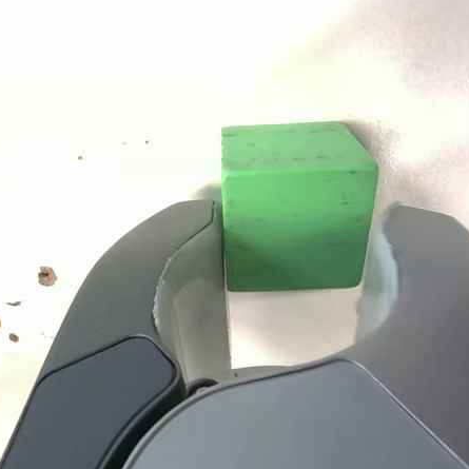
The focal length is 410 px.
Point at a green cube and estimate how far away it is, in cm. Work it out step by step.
Location: (299, 179)
Edges: (224, 209), (373, 203)
Apparent size = sqrt((373 - 224)**2 + (209 - 203)**2) = 149 px
Real size ~ 3.8 cm
Depth = focal length * real size / apparent size = 410 * 3.8 / 149 = 10.5 cm
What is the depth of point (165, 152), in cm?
14.2
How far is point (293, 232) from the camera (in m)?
0.11
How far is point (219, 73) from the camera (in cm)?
12.8
